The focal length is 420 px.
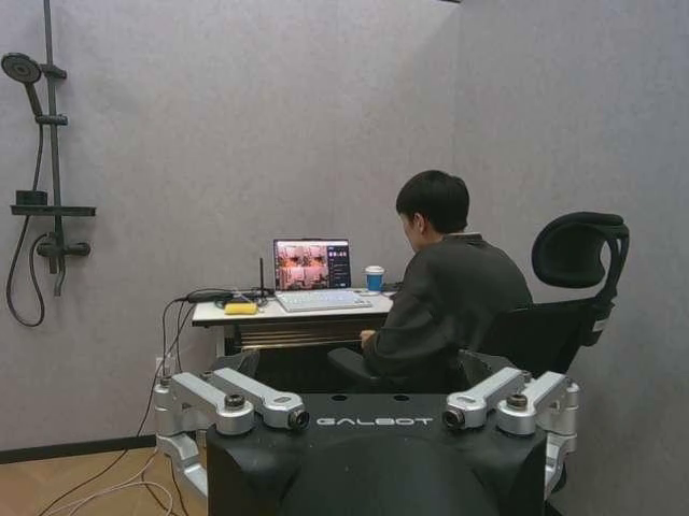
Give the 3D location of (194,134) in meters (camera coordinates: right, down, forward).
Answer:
(-0.654, -0.561, 1.875)

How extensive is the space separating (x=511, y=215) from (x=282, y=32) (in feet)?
4.30

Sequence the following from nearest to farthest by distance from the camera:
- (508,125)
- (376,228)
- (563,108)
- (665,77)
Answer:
(665,77), (563,108), (508,125), (376,228)

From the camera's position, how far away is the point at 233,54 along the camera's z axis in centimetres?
187.7

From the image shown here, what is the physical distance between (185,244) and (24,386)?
922mm

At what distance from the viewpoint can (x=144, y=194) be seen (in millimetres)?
1851

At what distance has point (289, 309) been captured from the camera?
5.293ft

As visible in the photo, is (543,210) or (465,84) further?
(465,84)

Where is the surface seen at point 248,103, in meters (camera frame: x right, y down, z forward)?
(-0.423, -0.716, 1.918)

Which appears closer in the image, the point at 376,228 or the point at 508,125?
the point at 508,125

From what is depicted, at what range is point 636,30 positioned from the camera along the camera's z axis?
120.5 centimetres

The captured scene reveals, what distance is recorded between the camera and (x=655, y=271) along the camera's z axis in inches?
45.63

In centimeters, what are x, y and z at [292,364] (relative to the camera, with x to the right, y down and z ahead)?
(-18.7, 40.7, 162.8)

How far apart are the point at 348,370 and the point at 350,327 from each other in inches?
22.92

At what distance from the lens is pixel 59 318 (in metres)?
1.82

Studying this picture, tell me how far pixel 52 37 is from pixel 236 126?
790 mm

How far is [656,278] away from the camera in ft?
3.79

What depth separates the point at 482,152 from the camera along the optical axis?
1936 millimetres

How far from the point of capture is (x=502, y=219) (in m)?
1.81

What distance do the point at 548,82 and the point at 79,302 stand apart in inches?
82.98

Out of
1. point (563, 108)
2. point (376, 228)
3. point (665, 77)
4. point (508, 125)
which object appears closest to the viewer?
point (665, 77)

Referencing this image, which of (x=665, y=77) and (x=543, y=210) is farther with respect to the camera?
(x=543, y=210)

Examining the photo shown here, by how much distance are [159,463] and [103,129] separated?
4.835 feet
